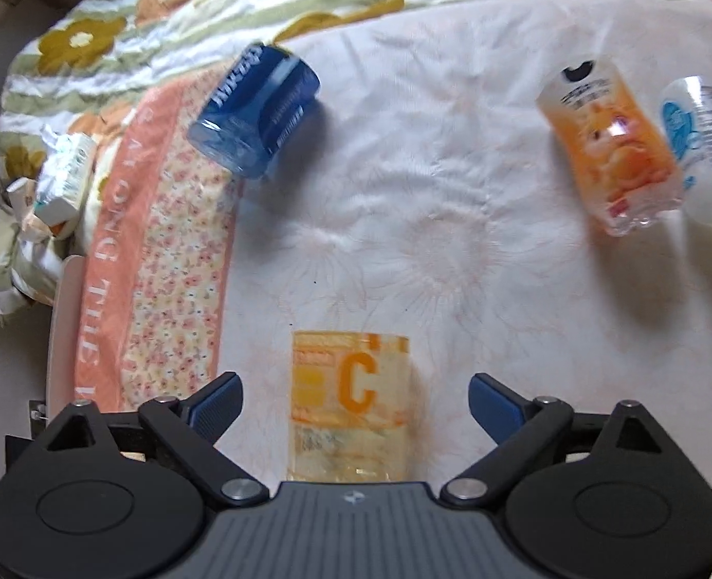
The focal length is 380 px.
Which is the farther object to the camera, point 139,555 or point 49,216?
point 49,216

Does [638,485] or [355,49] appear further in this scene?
[355,49]

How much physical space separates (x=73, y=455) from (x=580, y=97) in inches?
9.11

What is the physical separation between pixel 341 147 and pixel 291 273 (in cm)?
9.2

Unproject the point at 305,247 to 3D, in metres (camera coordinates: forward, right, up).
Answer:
(0.244, -0.033, 0.027)

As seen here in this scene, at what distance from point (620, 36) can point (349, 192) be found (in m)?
0.25

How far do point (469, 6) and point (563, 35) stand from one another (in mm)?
82

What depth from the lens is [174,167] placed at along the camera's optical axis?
0.31 m

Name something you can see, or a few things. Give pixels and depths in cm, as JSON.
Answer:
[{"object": "blue cup", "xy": [258, 115], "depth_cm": 22.2}, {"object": "yellow cup", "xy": [350, 408], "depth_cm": 14.5}, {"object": "white cloth", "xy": [425, 202], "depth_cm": 22.1}]

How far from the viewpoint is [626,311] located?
170mm

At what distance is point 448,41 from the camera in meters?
0.24

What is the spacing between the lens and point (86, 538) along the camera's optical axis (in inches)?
1.43

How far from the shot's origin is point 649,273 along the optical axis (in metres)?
0.17

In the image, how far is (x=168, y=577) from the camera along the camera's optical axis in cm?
3.5

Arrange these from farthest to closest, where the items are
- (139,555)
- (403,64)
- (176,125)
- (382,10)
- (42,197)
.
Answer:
(42,197) → (382,10) → (176,125) → (403,64) → (139,555)

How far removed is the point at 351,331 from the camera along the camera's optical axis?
22.2 centimetres

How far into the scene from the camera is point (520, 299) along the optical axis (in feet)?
0.63

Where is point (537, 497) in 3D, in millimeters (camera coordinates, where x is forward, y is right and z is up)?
(51, 30, -34)
